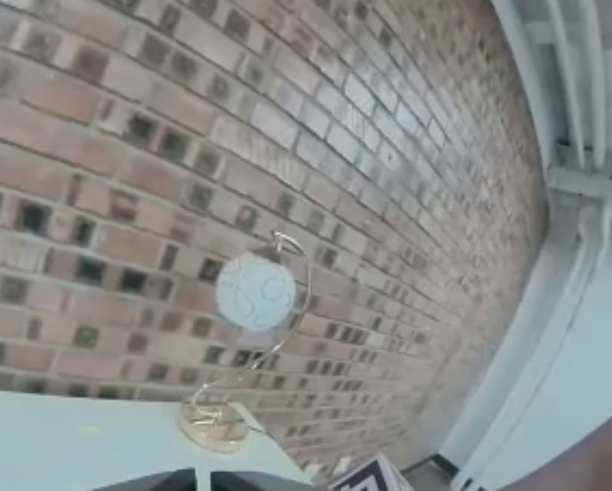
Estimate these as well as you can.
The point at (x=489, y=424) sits 2.7 m from the camera.
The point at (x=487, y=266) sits 1.8 m from the camera.
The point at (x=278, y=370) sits 0.8 m from the camera.
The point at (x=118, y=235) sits 0.5 m from the camera.
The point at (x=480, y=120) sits 1.3 m from the camera.
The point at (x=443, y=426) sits 2.5 m from the camera.
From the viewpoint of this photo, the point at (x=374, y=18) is 0.8 m away.
